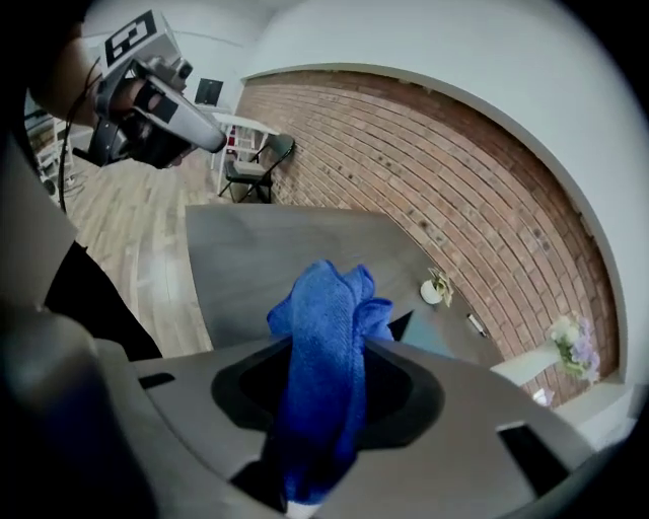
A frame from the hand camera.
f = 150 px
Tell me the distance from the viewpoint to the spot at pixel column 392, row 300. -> about 29 centimetres
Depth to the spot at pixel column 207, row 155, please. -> about 186 centimetres
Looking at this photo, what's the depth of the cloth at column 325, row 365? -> about 7 centimetres
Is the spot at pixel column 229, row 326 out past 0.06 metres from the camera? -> yes
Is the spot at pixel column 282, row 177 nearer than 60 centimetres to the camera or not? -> no
